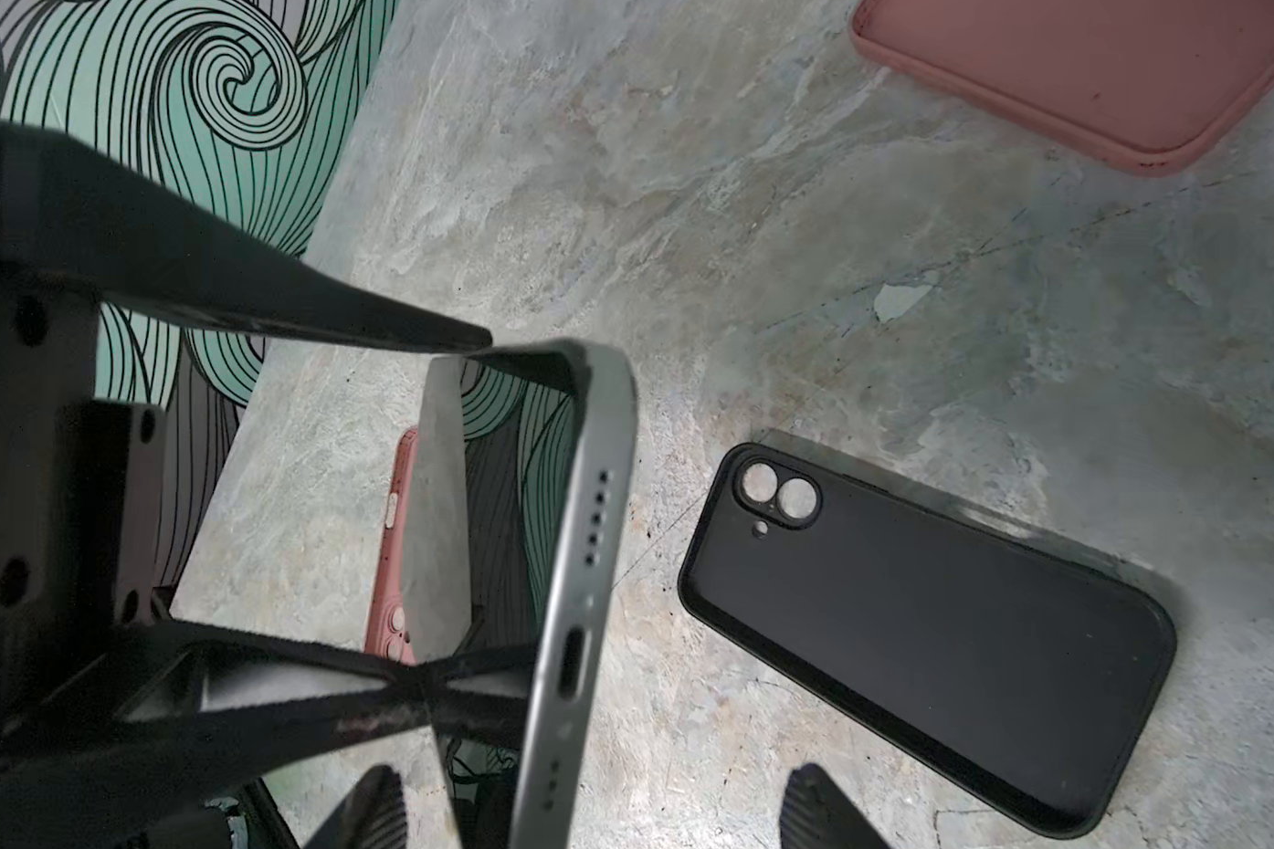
is the black phone case located at column 980, row 647 over 4 centimeters wide
Answer:
Yes
In this picture, how far from the camera is the pink case located at column 1114, row 35? Report lengths in centimeters. A rough figure will do. Digits only.
Answer:
22
Please tell me the depth of the black phone case located at column 980, row 647 as seen from the camera. Report lengths in centimeters. A rough figure will do. Digits only.
Answer:
21
